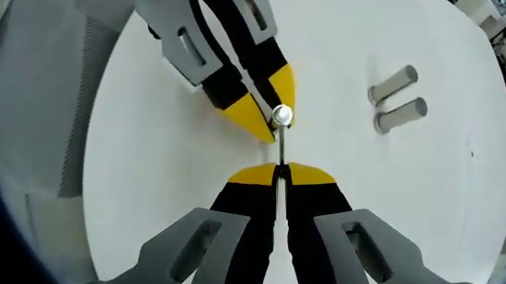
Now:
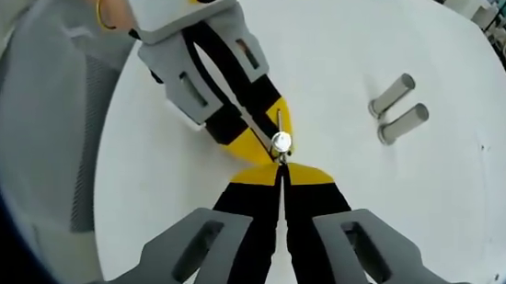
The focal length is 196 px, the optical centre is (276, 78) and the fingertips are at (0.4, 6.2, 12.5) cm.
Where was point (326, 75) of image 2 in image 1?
[330, 55]
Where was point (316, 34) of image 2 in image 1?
[325, 12]
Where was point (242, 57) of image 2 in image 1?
[249, 16]
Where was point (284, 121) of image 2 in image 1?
[287, 94]
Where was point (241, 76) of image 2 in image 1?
[246, 37]
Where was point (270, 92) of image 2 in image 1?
[275, 57]
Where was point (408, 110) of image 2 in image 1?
[407, 102]
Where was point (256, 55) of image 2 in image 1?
[264, 15]
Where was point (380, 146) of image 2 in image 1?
[374, 134]
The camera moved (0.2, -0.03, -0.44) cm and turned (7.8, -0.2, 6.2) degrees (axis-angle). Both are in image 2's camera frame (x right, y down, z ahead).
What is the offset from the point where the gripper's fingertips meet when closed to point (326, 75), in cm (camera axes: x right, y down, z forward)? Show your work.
In image 1: (330, 55)
Lens distortion: small
Corrected for the turn = (330, 55) rotated by (-7.8, 0.2, -6.2) degrees = (329, 76)
Shift in x = 329 - 326 = 3 px, too small to triangulate
Depth by eye ≈ 22.9 cm
Right of the camera = (x - centre x) · depth / focal length = (326 - 276) · 22.9 / 196 = 5.8 cm
Down from the camera = (y - centre y) · depth / focal length = (75 - 78) · 22.9 / 196 = -0.4 cm
From the fingertips = (right, down, depth) - fingertips = (5.8, -0.4, 22.9) - (0.4, 6.2, 12.5) = (5.4, -6.6, 10.4) cm
Between the fingers? no
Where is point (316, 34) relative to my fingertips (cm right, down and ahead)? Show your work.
In image 1: (325, 12)
Lens distortion: small
Corrected for the turn = (325, 12) rotated by (-7.8, 0.2, -6.2) degrees = (318, 36)
Shift in x = 318 - 316 = 2 px, too small to triangulate
Depth by eye ≈ 26.8 cm
Right of the camera ≈ 5.7 cm
Down from the camera ≈ -6.2 cm
From the fingertips = (right, down, depth) - fingertips = (5.7, -6.2, 26.8) - (0.4, 6.2, 12.5) = (5.3, -12.4, 14.3) cm
Between the fingers? no
